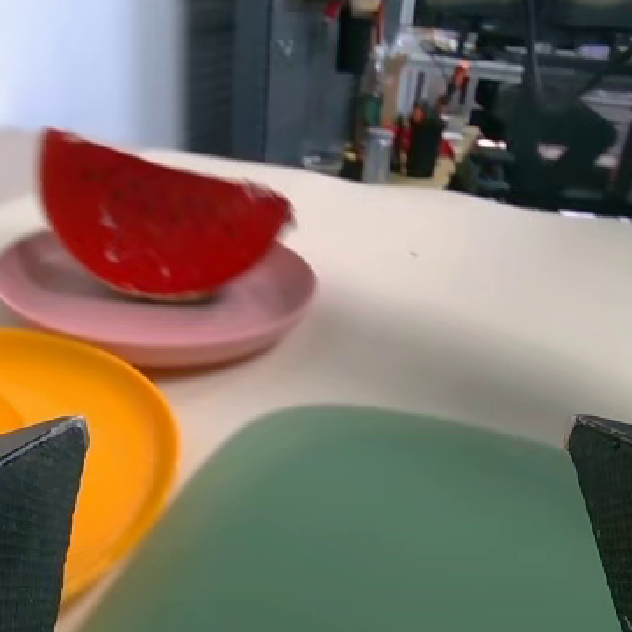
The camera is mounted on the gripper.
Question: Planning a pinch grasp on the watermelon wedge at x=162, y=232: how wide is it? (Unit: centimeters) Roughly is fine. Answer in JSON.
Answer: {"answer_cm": 8}

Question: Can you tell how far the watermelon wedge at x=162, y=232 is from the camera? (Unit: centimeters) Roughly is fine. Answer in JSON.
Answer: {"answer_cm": 40}

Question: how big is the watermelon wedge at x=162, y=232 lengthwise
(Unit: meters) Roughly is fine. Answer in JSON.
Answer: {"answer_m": 0.13}

